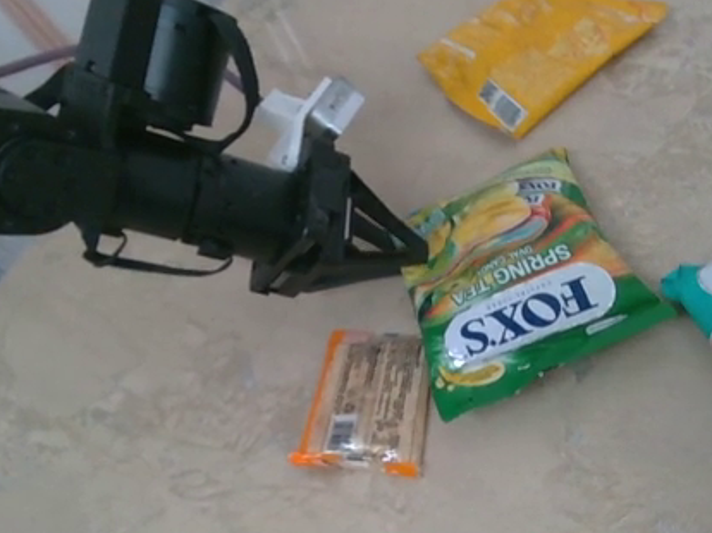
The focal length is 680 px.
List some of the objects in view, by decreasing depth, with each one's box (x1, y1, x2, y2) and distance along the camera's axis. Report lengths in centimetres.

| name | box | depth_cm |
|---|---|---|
| clear orange biscuit packet | [291, 330, 428, 478] | 40.7 |
| green candy bag | [404, 150, 674, 421] | 39.2 |

